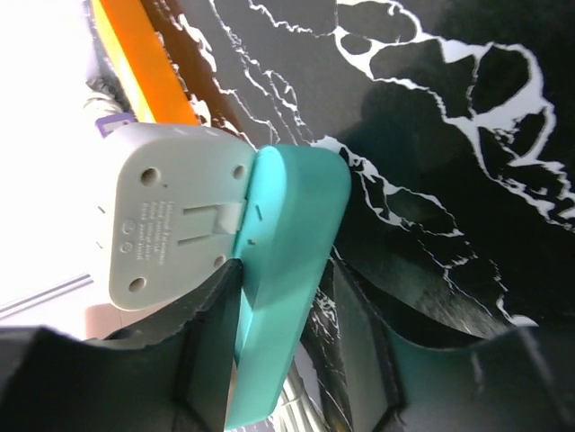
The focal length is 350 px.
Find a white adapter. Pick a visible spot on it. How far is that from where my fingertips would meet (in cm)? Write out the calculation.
Where the fingertips would meet: pixel (286, 265), depth ≈ 14.9 cm
White adapter: pixel (172, 189), depth ≈ 11.9 cm
Forward = object depth - fingertip depth = 11.9 - 14.9 = -3.0 cm
Right of the fingertips ≈ -3.8 cm
Down from the fingertips ≈ -3.0 cm
Distance = √(forward² + right² + down²) = √((-3.0)² + (-3.8)² + (-3.0)²) = 5.7 cm
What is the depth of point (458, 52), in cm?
9.2
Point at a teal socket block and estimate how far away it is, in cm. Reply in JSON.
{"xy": [300, 184], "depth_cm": 12.1}
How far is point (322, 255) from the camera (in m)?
0.140
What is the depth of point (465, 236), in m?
0.111
